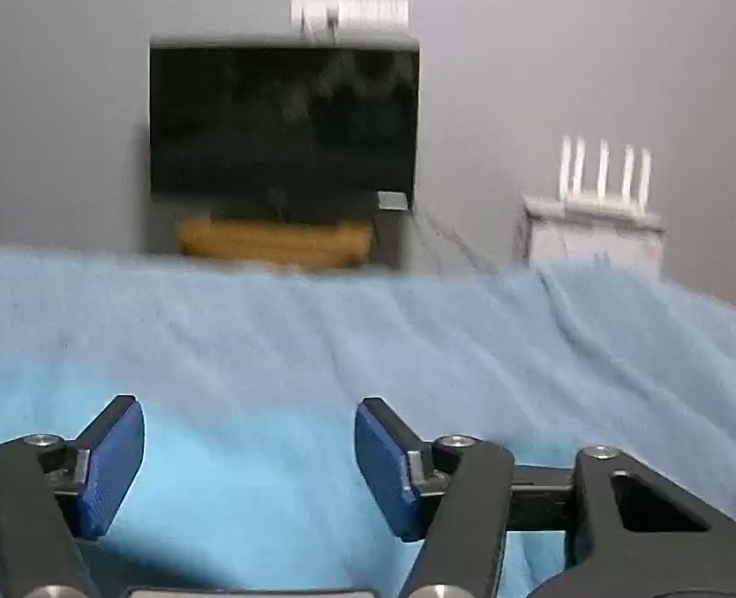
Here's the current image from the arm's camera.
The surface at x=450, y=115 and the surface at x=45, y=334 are 62.2 in apart.
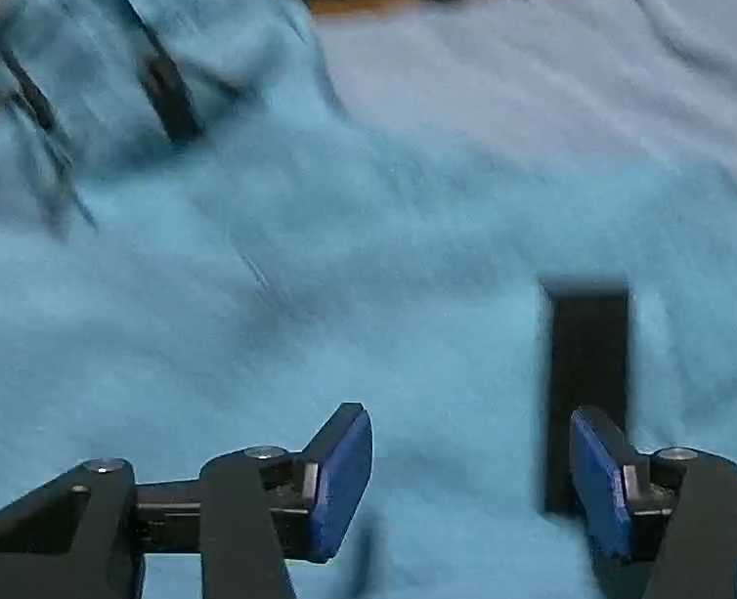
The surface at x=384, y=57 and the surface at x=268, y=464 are 25.6 in apart.
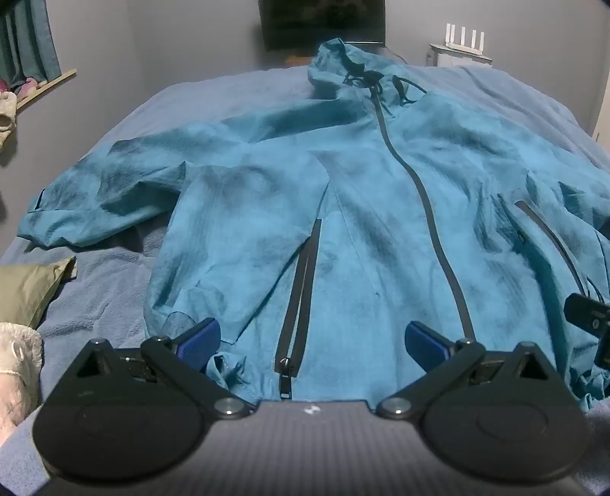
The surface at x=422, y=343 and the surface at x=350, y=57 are 31.6 in apart.
